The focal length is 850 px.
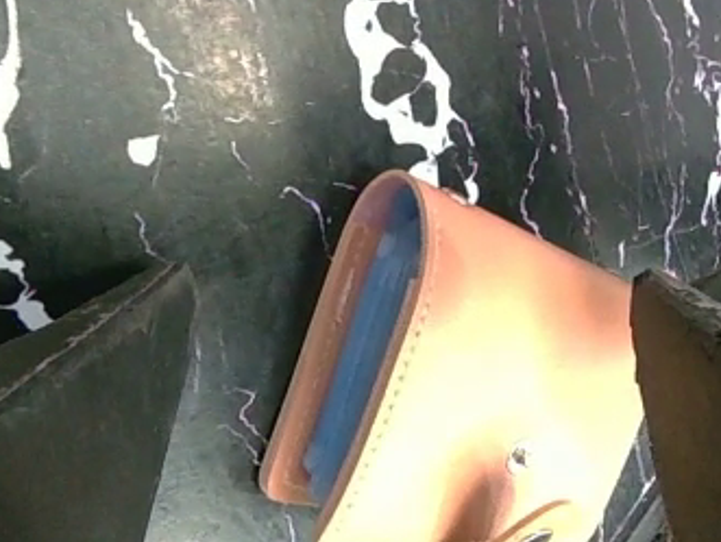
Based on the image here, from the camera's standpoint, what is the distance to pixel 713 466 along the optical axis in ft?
0.352

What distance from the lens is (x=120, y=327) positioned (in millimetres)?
119

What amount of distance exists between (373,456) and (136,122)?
7.7cm

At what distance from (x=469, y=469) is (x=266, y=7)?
107 mm

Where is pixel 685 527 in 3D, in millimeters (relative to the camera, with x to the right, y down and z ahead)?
(45, 36, 120)

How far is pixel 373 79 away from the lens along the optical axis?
7.03 inches

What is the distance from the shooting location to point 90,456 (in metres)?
0.110

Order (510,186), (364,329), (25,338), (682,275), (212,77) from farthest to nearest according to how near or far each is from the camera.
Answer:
(682,275), (510,186), (364,329), (212,77), (25,338)

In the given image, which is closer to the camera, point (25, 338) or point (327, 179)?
point (25, 338)

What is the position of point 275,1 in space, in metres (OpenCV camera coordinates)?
(-0.016, -0.051, 0.158)

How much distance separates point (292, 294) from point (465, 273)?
0.035m

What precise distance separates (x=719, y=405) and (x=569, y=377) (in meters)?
0.105

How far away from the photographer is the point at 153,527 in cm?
16.4

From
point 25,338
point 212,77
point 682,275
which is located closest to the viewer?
point 25,338

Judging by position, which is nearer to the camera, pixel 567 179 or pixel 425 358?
pixel 425 358

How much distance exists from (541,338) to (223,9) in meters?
0.102

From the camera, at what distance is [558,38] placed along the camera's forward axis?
0.718 ft

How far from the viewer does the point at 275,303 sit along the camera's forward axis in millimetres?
173

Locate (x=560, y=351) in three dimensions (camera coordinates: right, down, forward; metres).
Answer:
(0.048, 0.019, 0.203)

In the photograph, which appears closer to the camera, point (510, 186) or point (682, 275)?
point (510, 186)

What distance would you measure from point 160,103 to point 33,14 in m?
0.025

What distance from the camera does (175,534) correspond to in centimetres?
16.7

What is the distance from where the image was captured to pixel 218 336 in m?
0.165
